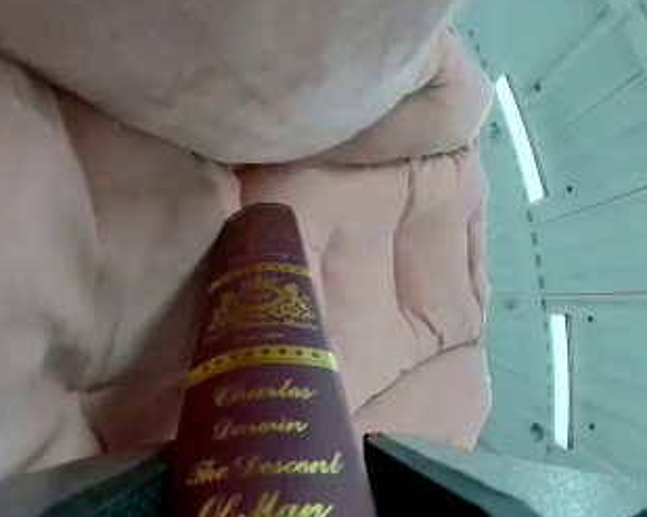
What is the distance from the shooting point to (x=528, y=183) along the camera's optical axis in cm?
272.8

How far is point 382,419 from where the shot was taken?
0.439 metres

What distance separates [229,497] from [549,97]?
3846 mm

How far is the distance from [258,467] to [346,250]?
37.4 cm

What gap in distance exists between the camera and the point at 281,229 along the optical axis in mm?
135

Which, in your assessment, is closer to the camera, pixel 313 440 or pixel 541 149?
pixel 313 440

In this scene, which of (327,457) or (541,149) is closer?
(327,457)

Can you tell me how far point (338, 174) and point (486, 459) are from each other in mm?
349

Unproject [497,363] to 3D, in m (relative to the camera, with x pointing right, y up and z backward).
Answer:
(2.549, -1.470, -4.208)

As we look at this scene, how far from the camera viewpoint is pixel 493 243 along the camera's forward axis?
13.789 ft

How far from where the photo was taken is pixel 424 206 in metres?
0.489

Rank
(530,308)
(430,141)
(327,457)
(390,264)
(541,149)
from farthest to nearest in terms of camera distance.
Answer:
1. (530,308)
2. (541,149)
3. (390,264)
4. (430,141)
5. (327,457)

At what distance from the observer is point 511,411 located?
12.399ft

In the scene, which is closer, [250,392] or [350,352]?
[250,392]

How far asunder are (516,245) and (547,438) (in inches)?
90.82

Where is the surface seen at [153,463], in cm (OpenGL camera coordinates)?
(-4.3, -5.3, -6.4)

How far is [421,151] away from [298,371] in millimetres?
428

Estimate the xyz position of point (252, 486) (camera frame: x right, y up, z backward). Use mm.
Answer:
(-14, -50, -57)

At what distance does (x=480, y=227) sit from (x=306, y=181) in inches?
14.77

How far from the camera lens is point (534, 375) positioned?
10.917 feet

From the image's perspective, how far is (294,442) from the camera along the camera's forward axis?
0.067m

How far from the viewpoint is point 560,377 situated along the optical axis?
7.918ft

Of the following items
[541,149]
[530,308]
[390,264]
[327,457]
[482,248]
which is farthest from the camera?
[530,308]
